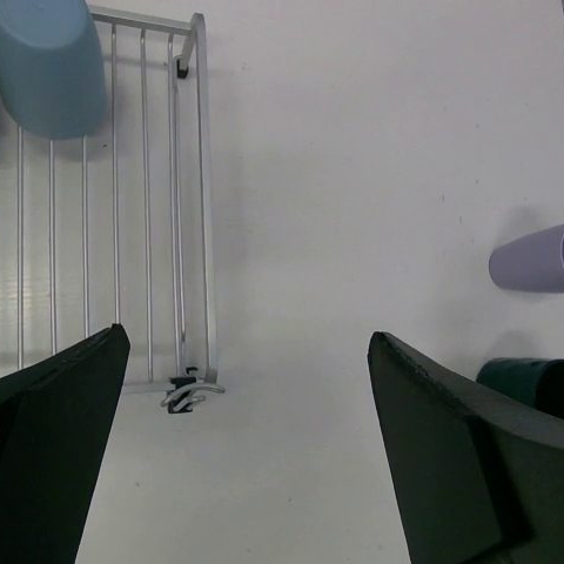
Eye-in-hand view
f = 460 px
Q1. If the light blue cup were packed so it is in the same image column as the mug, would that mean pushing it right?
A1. yes

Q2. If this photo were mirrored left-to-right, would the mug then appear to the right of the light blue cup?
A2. no

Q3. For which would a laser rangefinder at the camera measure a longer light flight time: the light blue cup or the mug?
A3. the mug

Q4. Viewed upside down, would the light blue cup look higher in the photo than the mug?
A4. no

